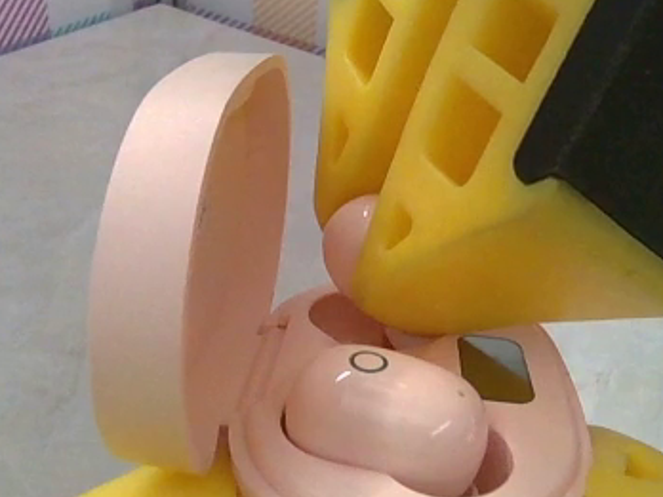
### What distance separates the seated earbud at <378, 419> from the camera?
about 7.2 cm

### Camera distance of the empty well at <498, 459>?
about 7.6 cm

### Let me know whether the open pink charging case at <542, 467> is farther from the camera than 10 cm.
no

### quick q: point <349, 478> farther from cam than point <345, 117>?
no

